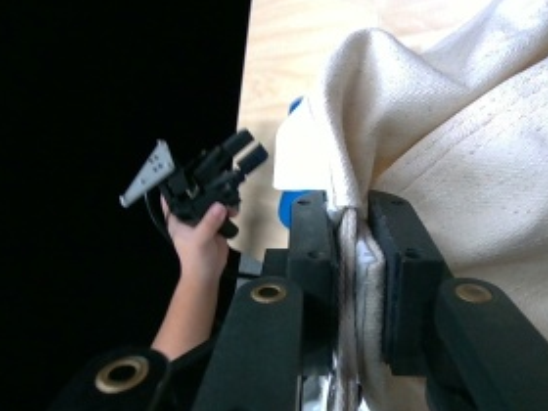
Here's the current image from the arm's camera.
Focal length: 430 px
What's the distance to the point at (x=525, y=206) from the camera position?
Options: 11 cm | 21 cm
11 cm
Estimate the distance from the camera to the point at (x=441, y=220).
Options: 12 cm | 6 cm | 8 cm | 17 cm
12 cm
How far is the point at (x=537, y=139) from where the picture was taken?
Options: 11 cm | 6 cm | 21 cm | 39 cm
11 cm
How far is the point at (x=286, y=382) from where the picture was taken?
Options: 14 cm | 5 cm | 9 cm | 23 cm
5 cm
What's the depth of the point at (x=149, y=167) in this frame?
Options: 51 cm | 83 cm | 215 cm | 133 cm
51 cm
